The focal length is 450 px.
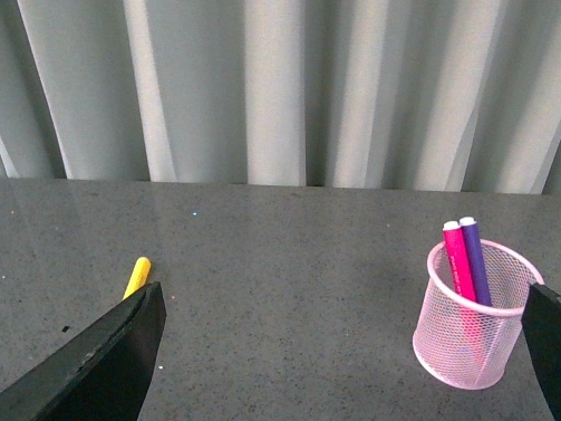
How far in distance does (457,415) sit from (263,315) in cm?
19.1

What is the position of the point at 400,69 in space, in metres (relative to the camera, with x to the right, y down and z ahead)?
(0.161, -0.187, 0.584)

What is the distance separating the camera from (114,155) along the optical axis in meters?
0.67

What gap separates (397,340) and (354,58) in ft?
1.14

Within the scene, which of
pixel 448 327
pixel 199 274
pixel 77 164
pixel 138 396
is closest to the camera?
pixel 138 396

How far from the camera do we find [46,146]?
2.188 ft

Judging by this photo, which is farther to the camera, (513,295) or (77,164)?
(77,164)

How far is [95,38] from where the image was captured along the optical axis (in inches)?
22.51

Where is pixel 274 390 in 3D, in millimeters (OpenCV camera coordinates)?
(-4, 148, 366)

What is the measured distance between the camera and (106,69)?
0.60m

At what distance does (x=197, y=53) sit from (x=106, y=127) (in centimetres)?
17.6

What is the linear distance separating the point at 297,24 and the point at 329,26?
6.2 cm

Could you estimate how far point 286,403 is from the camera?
35.6cm

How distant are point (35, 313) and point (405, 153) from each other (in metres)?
0.52

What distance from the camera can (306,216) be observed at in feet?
1.95

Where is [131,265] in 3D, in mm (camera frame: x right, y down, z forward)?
(-165, 61, 500)

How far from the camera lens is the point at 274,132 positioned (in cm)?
61.2

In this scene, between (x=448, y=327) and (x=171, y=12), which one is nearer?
(x=448, y=327)

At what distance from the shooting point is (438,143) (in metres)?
0.63

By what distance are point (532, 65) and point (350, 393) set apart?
49.0 cm

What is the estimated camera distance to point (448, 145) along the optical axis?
0.62 m

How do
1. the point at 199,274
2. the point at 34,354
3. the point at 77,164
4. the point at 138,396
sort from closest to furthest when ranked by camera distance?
the point at 138,396 < the point at 34,354 < the point at 199,274 < the point at 77,164

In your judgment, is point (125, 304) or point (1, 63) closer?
point (125, 304)
